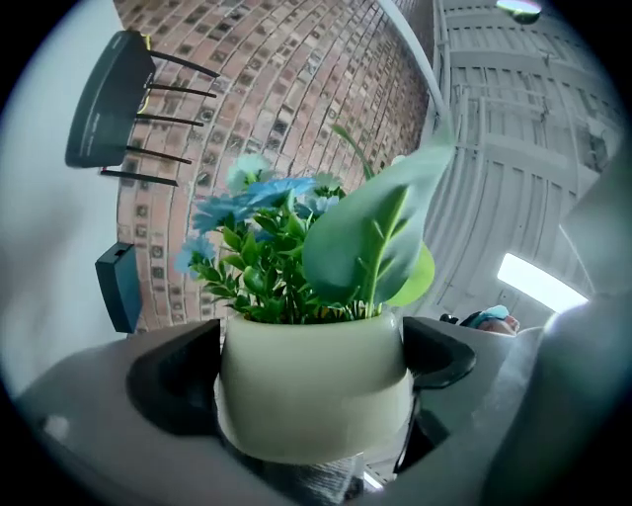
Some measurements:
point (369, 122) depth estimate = 0.64 metres
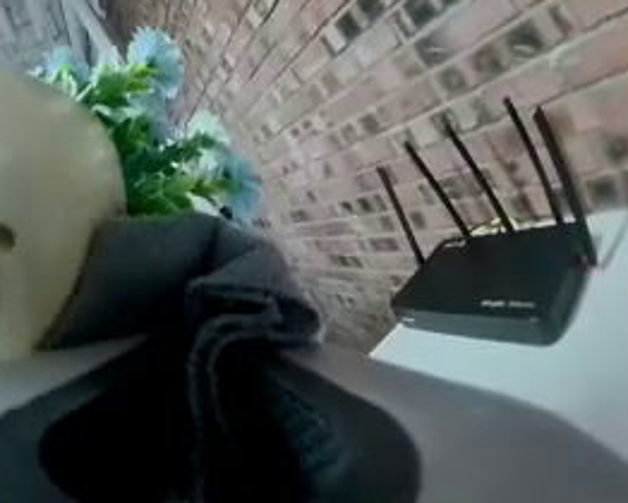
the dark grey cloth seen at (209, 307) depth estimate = 0.10 metres
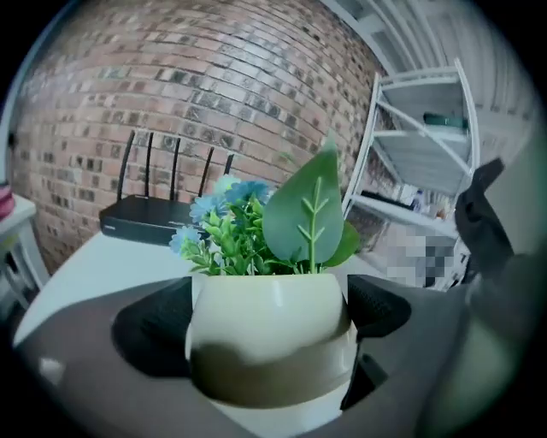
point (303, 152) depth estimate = 0.54 metres
